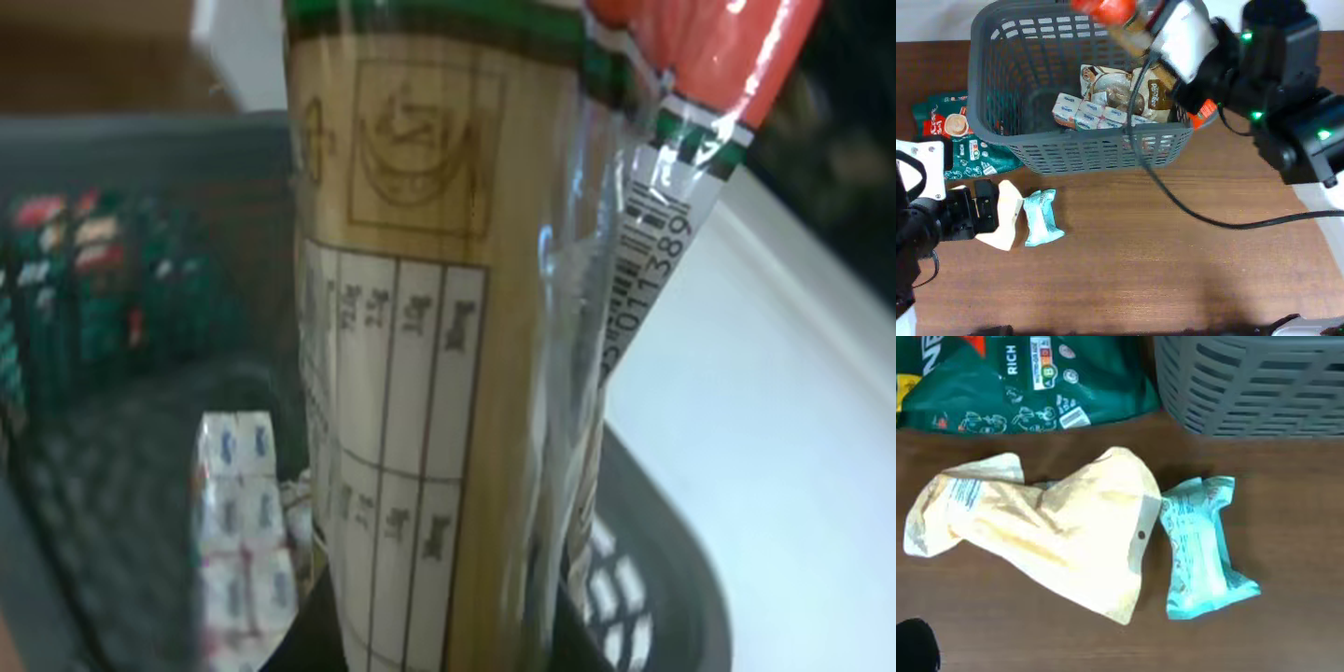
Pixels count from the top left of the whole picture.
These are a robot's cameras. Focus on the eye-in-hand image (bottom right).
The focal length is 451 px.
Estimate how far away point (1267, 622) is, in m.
0.414
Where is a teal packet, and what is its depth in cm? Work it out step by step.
Position in the image: (1201, 546)
Opposite edges: (1185, 481), (1215, 610)
Size in pixels = sqrt((1215 - 1185)**2 + (610 - 481)**2) = 132 px
Actual size ~ 11.5 cm
Distance = focal length * actual size / size in pixels = 451 * 11.5 / 132 = 39.3 cm
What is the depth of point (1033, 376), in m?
0.364
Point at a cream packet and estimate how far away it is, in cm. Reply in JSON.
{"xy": [1062, 534], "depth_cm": 38.2}
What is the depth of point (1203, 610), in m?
0.385
